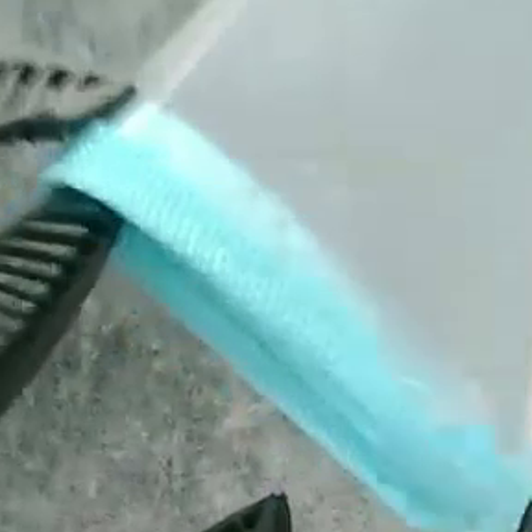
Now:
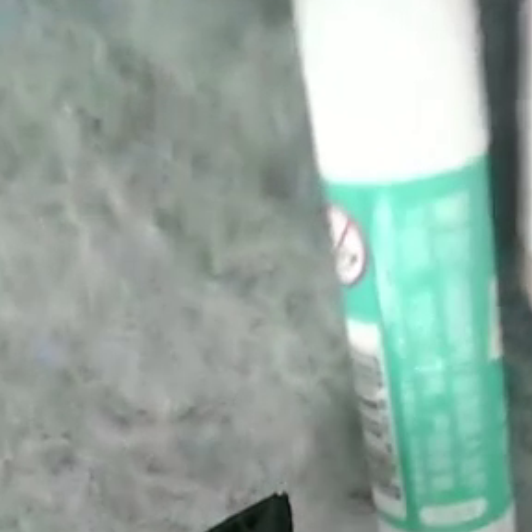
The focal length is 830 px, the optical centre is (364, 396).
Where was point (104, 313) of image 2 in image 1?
[330, 496]
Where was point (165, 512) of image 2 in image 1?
out of view
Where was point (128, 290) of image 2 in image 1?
[344, 487]
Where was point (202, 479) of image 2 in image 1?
out of view
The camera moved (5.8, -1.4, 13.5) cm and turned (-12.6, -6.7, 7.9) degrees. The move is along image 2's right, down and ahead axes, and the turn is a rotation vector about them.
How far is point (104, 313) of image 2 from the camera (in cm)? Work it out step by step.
In image 1: (330, 496)
Lens distortion: small
With the camera's turn undone = (330, 496) rotated by (12.6, 6.7, -7.9) degrees = (429, 310)
Shift in x = 429 − 104 = 325 px
Pixels from centre = 429 − 364 = 65 px
Depth = (focal length × move right − pixels from centre × move ahead) ÷ shift = (830 × 5.8 − 65 × 13.5) ÷ 325 = (4814 − 877.5) ÷ 325 = 3936.5 ÷ 325 = 12.1 cm
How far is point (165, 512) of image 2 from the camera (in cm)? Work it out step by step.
In image 1: out of view, so can't triangulate
Depth by eye ≈ 13.6 cm
